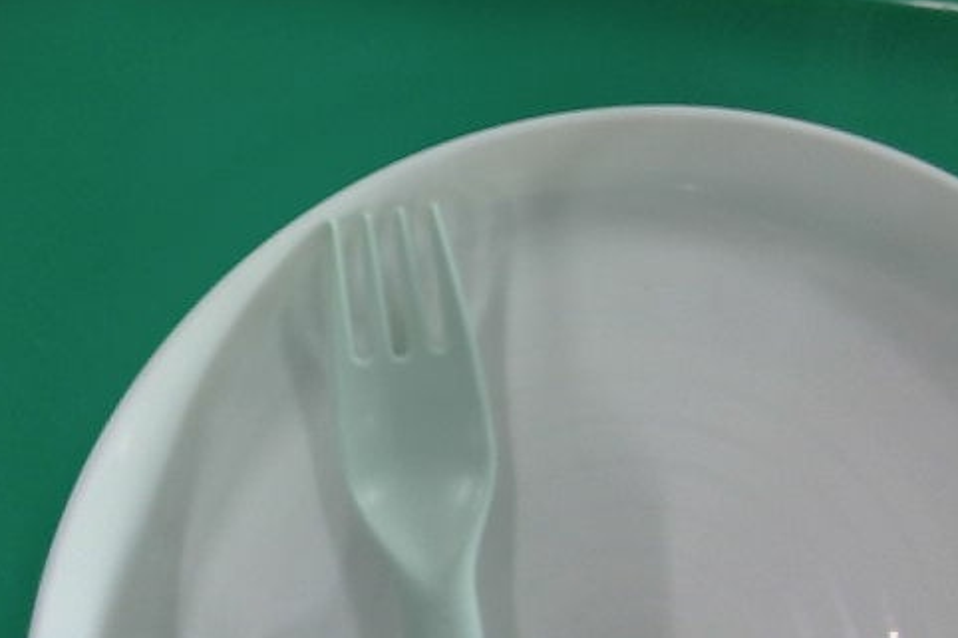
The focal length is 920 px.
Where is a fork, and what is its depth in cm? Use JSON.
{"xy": [414, 418], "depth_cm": 15.0}
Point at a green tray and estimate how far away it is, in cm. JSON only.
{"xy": [100, 0], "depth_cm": 15.7}
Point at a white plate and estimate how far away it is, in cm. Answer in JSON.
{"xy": [750, 322], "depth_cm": 15.1}
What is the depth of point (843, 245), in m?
0.15
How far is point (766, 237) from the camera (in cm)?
15.0
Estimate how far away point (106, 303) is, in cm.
15.6
